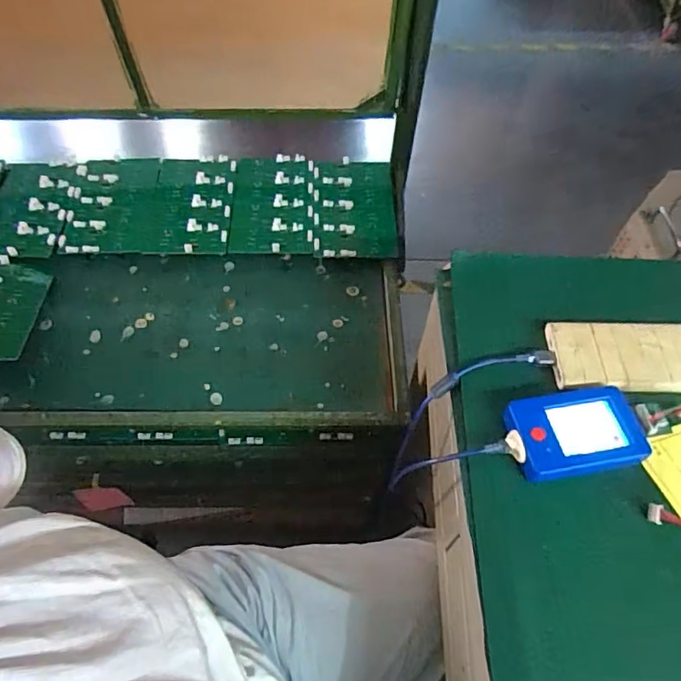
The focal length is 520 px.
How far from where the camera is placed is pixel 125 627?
0.259 m

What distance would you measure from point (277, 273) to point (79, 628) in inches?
26.21

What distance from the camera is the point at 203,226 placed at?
0.875 metres

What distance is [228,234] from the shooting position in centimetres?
87.3

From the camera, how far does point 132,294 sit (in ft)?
2.733

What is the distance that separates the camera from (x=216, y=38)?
2.596 ft

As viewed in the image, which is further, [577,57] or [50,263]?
[577,57]

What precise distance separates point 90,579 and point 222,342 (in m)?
0.536

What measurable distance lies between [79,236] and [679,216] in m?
1.021

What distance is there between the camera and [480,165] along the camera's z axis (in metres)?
2.067

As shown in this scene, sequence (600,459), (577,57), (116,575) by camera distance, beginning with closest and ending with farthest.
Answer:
(116,575) → (600,459) → (577,57)

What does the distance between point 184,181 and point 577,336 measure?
72.7 cm

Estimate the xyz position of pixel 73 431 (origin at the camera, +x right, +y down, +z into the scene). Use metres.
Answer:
(-0.413, 0.141, 0.782)

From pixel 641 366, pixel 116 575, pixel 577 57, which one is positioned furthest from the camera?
pixel 577 57

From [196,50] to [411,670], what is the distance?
34.64 inches

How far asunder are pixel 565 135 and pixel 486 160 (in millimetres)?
312

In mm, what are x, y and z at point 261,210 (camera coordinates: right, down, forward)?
(-138, -223, 907)

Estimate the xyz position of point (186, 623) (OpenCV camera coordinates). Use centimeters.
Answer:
(-8.9, 16.4, 29.1)

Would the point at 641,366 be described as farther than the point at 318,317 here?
No

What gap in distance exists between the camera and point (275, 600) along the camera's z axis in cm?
52.6

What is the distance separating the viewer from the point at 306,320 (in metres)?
0.815

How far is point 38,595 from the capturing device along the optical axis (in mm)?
242

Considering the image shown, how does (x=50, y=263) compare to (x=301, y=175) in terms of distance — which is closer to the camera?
(x=50, y=263)
